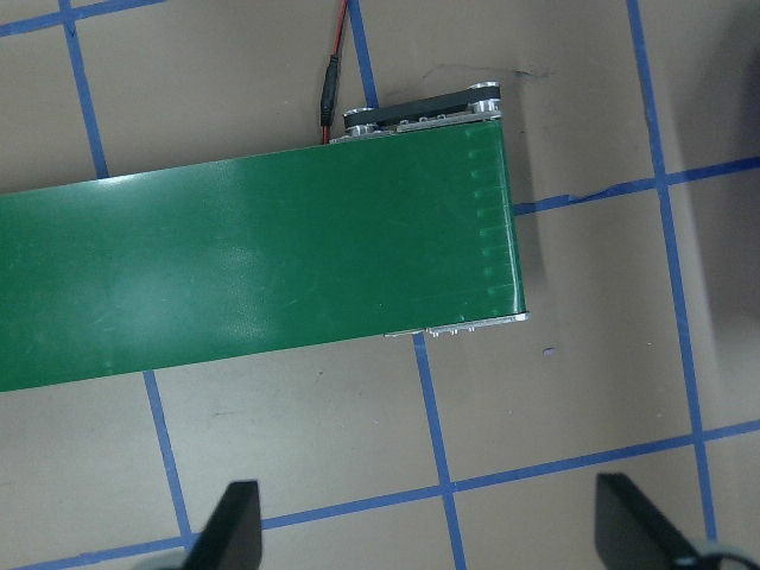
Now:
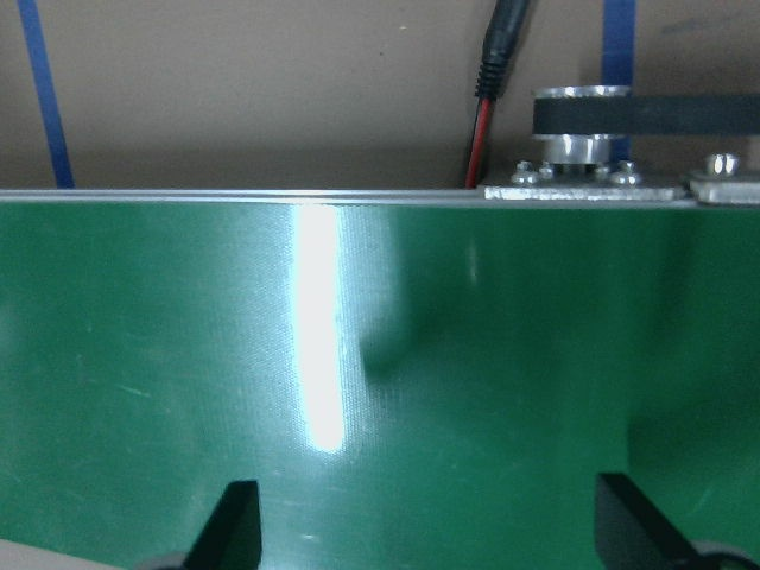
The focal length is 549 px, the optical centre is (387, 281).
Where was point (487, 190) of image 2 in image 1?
[333, 140]
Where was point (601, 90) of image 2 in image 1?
[367, 109]
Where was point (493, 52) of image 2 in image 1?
[325, 107]
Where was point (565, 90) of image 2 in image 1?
[354, 110]
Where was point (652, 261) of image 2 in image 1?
[390, 154]
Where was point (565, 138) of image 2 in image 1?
[357, 127]
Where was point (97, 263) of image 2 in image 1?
[171, 201]
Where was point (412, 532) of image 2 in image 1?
[330, 291]
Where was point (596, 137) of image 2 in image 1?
[367, 125]
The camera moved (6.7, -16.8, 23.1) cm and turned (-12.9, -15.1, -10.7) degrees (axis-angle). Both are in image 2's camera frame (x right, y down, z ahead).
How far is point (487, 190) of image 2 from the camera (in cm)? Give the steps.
Match in image 1: (333, 140)
Lens distortion: small
Corrected for the turn = (333, 140) rotated by (12.9, 15.1, 10.7) degrees = (523, 0)
Shift in y = 0 - 190 = -190 px
Pixels from centre = 0 - 281 = -281 px
Depth = (focal length · move down - pixels from centre · move ahead) / shift = (549 · (-16.8) - (-281) · 23.1) / (-190) = (-9223.2 - (-6491.1)) / (-190) = -2732.1 / (-190) = 14.4 cm
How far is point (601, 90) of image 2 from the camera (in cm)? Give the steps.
Match in image 1: (367, 109)
Lens distortion: small
Corrected for the turn = (367, 109) rotated by (12.9, 15.1, 10.7) degrees = (570, -35)
Shift in y = -35 - 90 = -125 px
Pixels from centre = -35 - 281 = -316 px
Depth = (focal length · move down - pixels from centre · move ahead) / shift = (549 · (-16.8) - (-316) · 23.1) / (-125) = (-9223.2 - (-7299.6)) / (-125) = -1923.6 / (-125) = 15.4 cm
